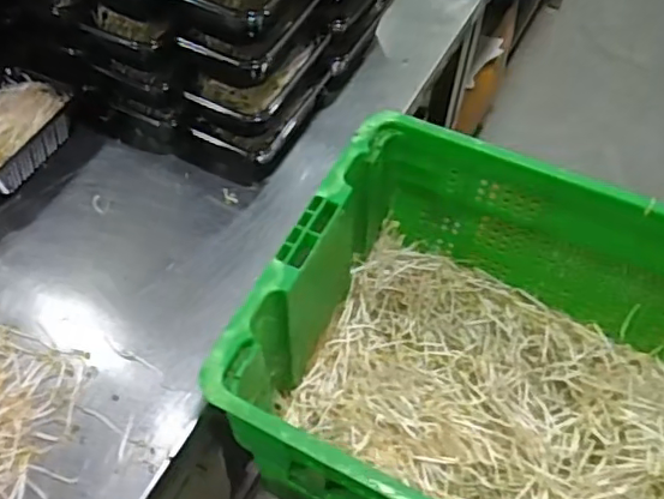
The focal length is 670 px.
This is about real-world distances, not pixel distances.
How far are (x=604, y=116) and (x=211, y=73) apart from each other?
5.694ft

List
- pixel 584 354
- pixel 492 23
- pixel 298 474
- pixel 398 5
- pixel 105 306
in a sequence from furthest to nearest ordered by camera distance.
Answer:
pixel 492 23 → pixel 398 5 → pixel 584 354 → pixel 105 306 → pixel 298 474

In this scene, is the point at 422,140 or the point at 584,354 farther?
the point at 584,354

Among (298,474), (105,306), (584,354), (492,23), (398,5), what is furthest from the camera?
(492,23)

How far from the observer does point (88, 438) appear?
2.117ft

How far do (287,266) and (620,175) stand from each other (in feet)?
4.59

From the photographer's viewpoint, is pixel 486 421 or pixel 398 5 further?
pixel 398 5

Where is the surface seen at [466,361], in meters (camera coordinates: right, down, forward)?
(0.157, 0.132, 0.828)

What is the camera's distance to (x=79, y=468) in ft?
2.07

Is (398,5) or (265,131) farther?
(398,5)

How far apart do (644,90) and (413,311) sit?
161.4 cm

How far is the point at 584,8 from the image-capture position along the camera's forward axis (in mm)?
2253

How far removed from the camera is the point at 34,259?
76.8 cm

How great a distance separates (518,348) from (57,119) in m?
0.64

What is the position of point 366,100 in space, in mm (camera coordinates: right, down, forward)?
(47, -204, 909)

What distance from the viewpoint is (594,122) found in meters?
2.17

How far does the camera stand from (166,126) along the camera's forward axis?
84.8 centimetres

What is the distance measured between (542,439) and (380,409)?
185 millimetres

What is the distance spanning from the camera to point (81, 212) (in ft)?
2.63

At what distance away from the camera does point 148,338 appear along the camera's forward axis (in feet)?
2.36

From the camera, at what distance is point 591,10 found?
2.24m

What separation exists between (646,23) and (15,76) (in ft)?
6.41

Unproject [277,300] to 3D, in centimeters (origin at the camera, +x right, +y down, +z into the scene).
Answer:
(-5.3, 4.9, 65.3)
